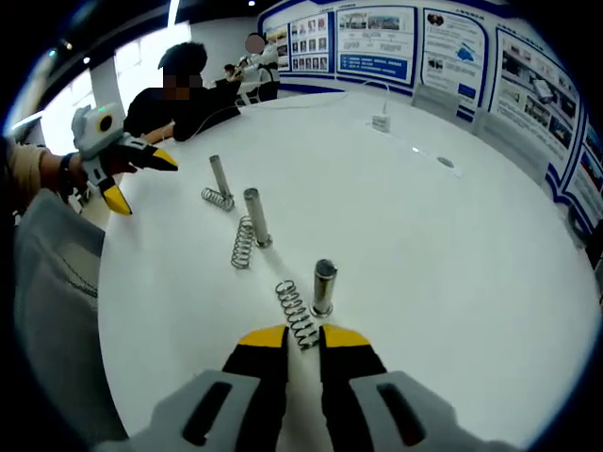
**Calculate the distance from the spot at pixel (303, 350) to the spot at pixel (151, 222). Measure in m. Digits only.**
0.24

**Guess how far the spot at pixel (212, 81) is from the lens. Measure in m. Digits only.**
2.34

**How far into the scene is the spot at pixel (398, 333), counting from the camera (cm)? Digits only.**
12

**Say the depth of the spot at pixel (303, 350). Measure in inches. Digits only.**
5

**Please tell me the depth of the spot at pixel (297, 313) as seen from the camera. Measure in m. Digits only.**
0.14

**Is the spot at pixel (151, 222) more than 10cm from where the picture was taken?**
yes

